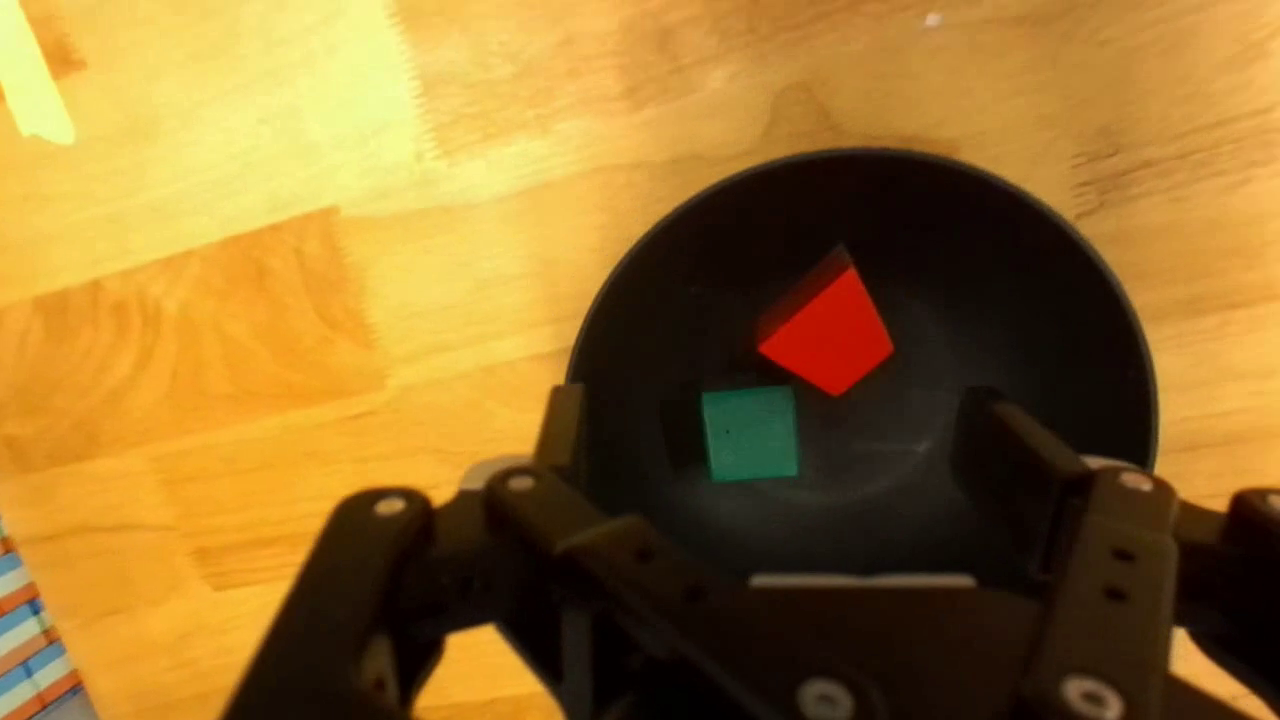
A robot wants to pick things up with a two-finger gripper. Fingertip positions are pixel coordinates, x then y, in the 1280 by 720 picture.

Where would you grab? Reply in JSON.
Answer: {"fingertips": [[680, 433], [825, 418]]}

